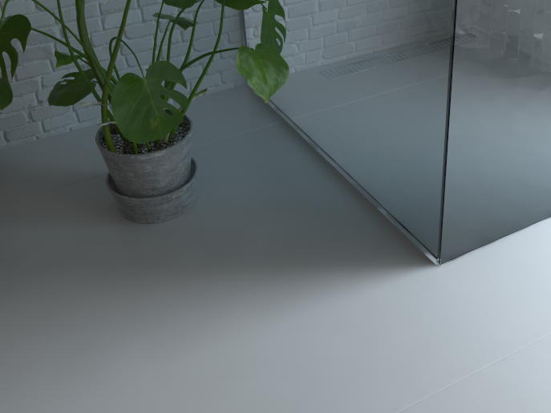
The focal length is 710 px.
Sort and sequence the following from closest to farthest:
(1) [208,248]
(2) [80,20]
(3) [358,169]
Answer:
(2) [80,20] → (1) [208,248] → (3) [358,169]

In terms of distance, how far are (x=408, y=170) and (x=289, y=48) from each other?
781mm

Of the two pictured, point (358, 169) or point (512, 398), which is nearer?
point (512, 398)

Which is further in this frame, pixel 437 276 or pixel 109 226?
pixel 109 226

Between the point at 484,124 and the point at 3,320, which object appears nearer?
the point at 484,124

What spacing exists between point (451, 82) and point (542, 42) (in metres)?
0.30

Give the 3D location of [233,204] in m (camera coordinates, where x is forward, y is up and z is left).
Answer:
(2.41, 0.01, 0.14)

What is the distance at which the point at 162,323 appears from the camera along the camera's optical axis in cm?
200

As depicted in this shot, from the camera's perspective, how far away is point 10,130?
278 cm

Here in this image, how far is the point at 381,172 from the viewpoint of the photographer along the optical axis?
223 centimetres

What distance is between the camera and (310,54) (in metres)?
2.43

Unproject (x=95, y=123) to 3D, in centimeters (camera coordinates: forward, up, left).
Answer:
(292, 34, 73)

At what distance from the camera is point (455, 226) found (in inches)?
79.9

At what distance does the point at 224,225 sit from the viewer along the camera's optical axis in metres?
2.32

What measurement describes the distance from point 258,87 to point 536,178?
927mm

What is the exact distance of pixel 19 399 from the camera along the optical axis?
6.01 feet

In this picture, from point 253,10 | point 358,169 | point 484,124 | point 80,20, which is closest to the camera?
point 484,124

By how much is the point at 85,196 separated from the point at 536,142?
1.51 meters

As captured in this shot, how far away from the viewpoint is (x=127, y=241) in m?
2.29

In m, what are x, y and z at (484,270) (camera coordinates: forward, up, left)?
(2.06, -0.19, -0.61)

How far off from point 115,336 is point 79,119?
1197mm

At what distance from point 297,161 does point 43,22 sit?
1068 mm

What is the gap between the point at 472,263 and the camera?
2.09 meters
